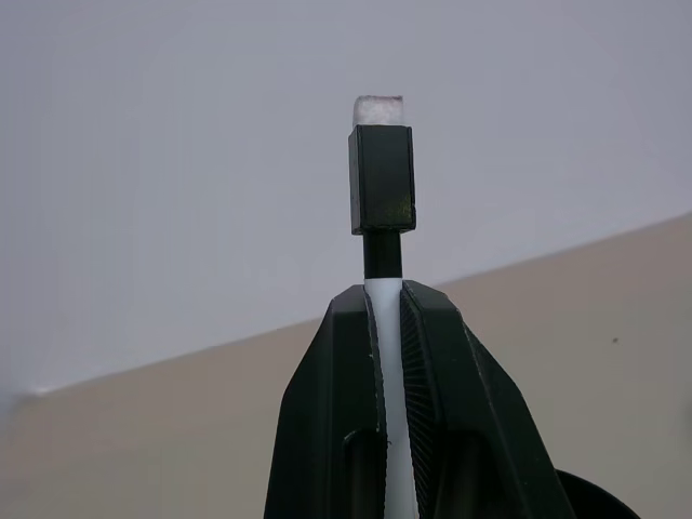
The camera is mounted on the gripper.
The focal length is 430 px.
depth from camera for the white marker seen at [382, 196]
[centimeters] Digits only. 9.6
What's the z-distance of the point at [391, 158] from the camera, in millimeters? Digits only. 99
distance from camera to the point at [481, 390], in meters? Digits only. 0.062
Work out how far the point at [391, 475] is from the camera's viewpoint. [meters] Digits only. 0.082
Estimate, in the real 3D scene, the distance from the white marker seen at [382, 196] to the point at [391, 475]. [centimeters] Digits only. 5.8
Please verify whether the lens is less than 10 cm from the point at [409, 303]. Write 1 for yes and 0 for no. 1
